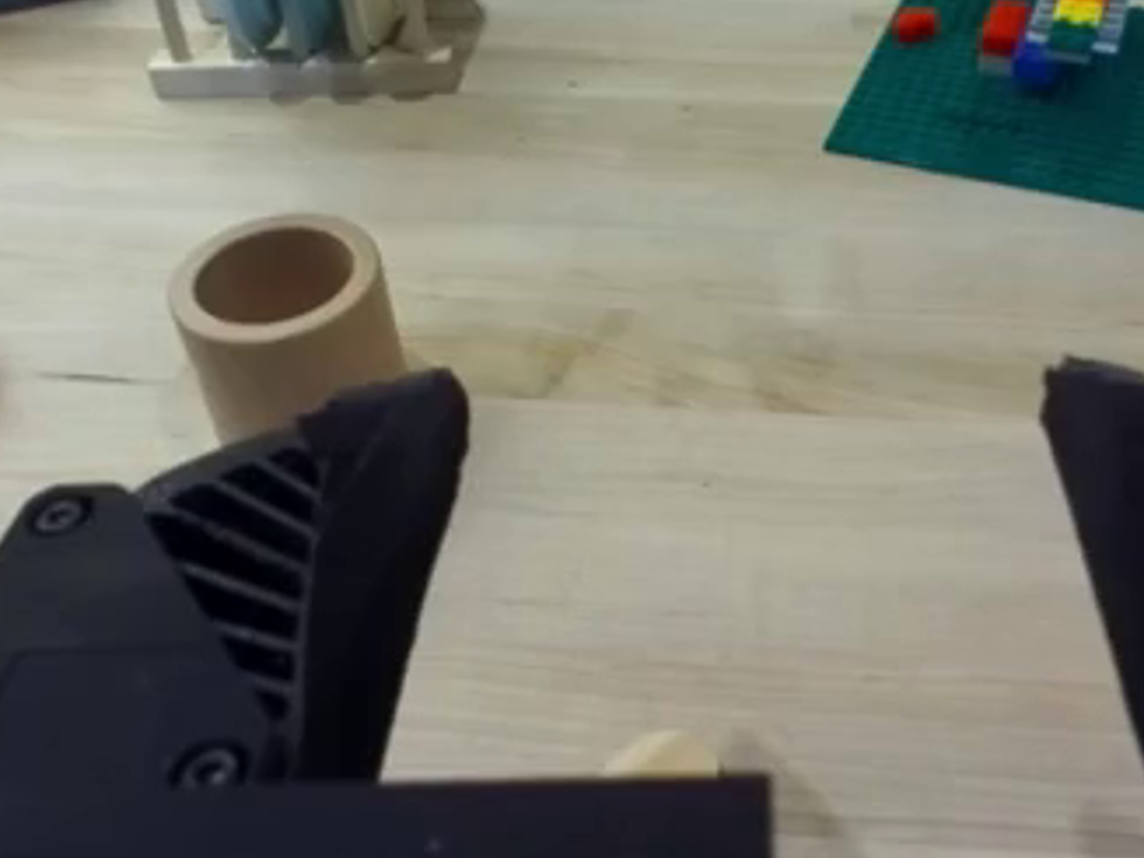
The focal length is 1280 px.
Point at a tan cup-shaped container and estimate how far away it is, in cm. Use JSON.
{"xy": [299, 281], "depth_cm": 38.9}
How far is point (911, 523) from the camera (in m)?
0.368
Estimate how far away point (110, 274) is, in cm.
45.3
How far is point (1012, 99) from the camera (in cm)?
54.0
